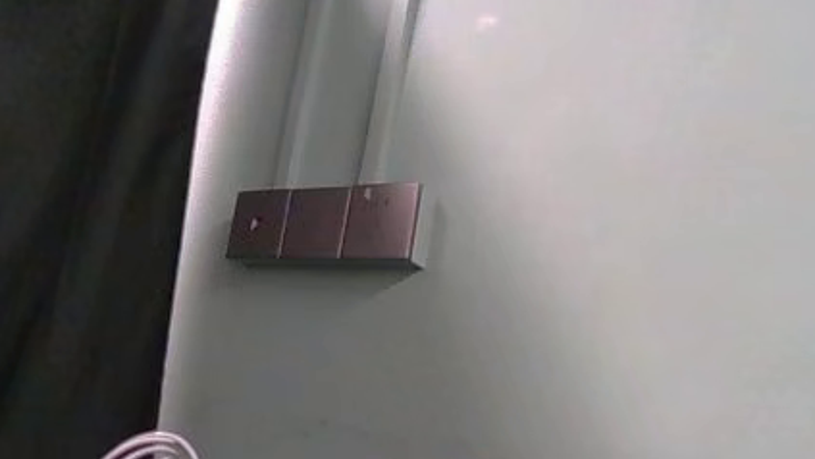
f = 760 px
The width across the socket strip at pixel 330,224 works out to 92 millimetres.
